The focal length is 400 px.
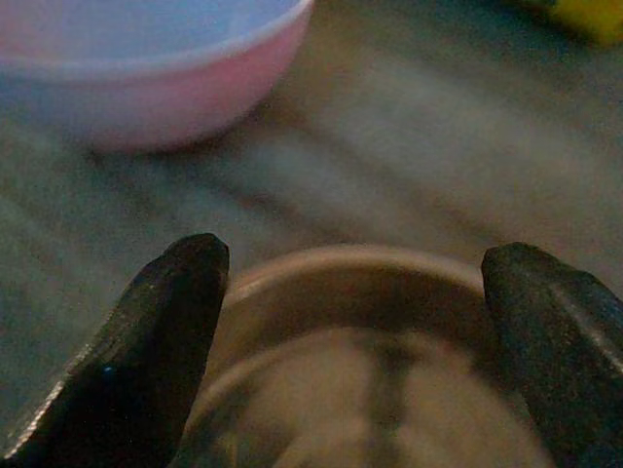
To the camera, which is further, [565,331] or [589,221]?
[589,221]

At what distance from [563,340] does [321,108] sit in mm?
152

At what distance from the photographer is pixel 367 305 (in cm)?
13.0

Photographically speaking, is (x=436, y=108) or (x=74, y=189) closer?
(x=74, y=189)

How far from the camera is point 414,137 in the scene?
0.190 m

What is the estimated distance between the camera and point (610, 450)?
5.7 centimetres

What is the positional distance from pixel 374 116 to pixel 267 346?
0.409ft

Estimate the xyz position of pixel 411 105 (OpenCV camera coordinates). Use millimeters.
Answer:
(53, -63, 202)

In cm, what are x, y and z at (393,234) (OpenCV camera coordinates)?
(3.4, 0.3, 16.0)

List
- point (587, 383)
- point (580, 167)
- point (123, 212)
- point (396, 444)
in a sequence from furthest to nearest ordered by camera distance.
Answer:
point (580, 167), point (123, 212), point (396, 444), point (587, 383)

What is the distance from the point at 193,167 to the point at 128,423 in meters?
0.121

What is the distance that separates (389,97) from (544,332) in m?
0.158

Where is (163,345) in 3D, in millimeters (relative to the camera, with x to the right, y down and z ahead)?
(-24, 19, 65)

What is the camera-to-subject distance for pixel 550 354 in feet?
0.230

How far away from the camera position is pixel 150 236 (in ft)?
0.481

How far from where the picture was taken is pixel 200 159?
0.166m

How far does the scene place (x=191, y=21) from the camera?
20.9cm

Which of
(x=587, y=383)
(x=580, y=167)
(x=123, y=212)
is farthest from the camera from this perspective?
(x=580, y=167)

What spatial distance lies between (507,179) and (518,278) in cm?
12.1

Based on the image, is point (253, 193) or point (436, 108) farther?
point (436, 108)

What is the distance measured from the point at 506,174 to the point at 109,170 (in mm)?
178

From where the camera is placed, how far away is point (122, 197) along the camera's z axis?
0.502 feet

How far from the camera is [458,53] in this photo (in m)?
0.232
